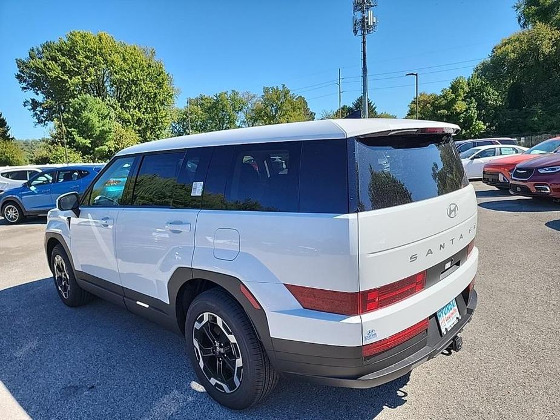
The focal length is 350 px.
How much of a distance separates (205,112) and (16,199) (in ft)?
192

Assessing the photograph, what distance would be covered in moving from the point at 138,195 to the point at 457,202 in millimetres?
2560

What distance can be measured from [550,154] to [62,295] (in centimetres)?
1099

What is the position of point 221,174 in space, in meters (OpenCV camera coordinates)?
(-0.42, -0.25, 2.51)

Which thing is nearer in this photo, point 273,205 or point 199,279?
point 273,205

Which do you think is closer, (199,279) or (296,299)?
(296,299)

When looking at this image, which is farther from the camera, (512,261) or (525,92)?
(525,92)

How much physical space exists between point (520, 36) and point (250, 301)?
42.2 metres

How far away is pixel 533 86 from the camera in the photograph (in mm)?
33688

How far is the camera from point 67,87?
35.4m

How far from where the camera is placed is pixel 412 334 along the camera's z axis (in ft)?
6.68

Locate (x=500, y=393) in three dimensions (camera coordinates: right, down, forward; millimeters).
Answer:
(1511, 1252, 2424)

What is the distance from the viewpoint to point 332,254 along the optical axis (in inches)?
71.7

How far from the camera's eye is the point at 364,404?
2406mm

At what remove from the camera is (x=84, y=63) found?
119ft

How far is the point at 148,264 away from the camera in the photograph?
2.90m

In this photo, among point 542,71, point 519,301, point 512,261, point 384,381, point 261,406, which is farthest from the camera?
point 542,71

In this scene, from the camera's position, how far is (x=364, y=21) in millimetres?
28031

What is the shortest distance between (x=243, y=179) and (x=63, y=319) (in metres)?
3.15

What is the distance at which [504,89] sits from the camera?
1427 inches

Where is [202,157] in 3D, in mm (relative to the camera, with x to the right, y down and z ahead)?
(-583, -399, 2670)

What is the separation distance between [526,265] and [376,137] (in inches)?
165

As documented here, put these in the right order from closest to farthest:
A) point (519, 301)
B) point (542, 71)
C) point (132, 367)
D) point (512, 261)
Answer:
point (132, 367) < point (519, 301) < point (512, 261) < point (542, 71)
